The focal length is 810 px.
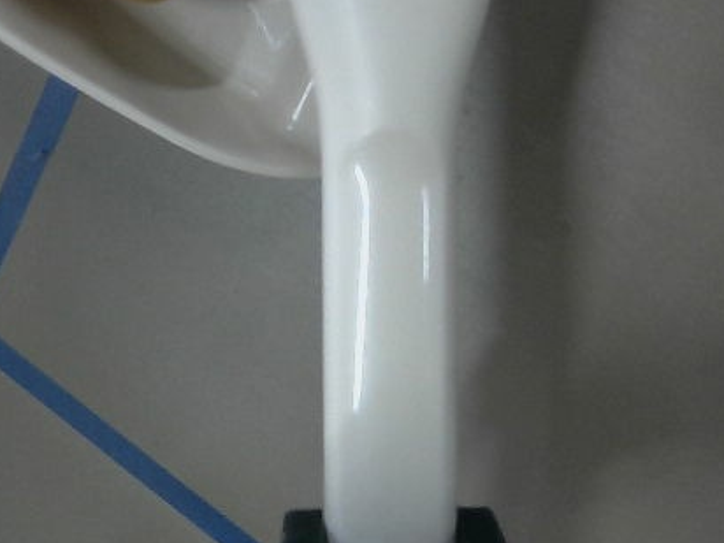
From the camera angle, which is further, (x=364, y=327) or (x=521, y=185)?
(x=521, y=185)

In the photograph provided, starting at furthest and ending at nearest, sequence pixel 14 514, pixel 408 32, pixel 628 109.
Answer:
pixel 14 514 > pixel 628 109 > pixel 408 32

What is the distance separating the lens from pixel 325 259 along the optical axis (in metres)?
0.143

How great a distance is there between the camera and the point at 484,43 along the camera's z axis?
0.183m

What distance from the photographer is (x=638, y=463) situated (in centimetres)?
19.9

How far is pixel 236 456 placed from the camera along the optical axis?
0.764 ft

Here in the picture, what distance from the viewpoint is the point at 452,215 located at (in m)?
0.139

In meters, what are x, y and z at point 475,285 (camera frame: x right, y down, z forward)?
(0.028, 0.003, 0.199)

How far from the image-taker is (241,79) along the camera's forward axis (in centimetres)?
19.5

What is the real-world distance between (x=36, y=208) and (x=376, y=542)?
146mm

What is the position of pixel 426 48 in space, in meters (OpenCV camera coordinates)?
(0.011, -0.037, 0.134)

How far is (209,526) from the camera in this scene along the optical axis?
0.242 metres

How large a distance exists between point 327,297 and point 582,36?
85 millimetres

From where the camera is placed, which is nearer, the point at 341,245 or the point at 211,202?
the point at 341,245

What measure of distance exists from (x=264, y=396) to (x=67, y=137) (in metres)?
0.090

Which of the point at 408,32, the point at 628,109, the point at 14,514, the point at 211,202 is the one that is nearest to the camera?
the point at 408,32

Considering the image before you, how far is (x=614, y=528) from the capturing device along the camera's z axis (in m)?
0.206

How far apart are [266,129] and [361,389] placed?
0.079m

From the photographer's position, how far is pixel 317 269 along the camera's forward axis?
21.0 cm

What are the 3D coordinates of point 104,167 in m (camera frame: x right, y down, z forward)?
(-0.071, -0.028, 0.221)

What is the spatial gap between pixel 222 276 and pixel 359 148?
0.093 m

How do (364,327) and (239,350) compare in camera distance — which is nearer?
(364,327)
